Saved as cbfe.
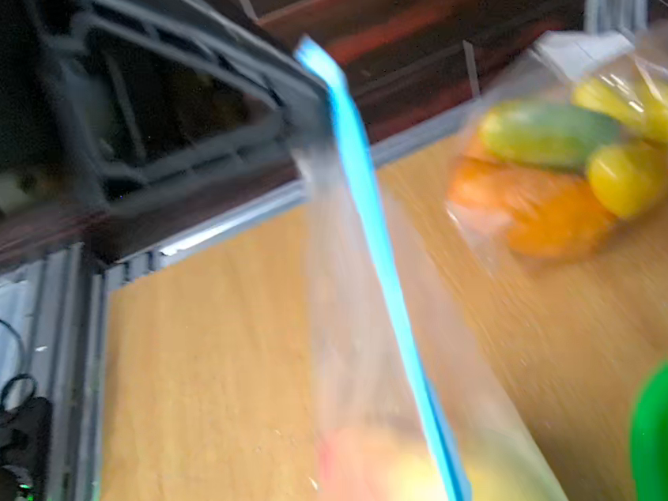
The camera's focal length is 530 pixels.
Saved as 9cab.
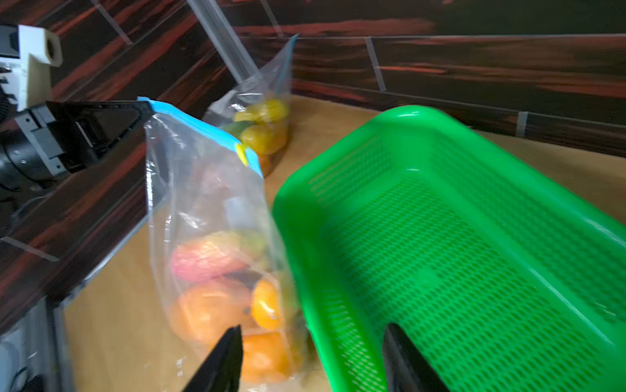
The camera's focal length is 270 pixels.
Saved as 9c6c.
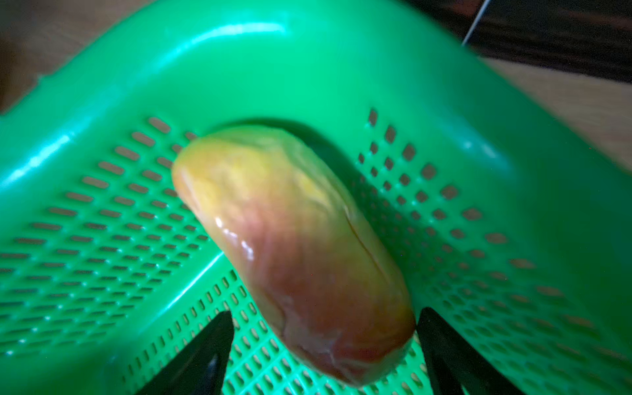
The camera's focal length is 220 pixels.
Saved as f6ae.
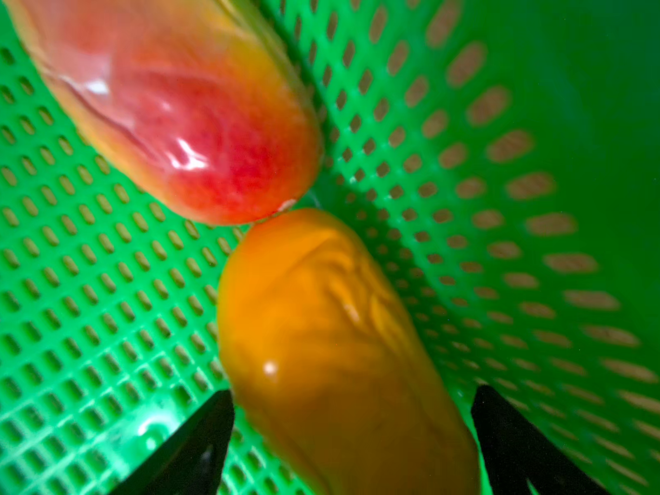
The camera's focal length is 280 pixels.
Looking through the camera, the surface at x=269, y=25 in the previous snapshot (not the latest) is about six centimetres away.
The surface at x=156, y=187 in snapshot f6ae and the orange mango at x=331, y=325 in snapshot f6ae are seven centimetres apart.
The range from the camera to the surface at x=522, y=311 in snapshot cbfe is forty-four centimetres.
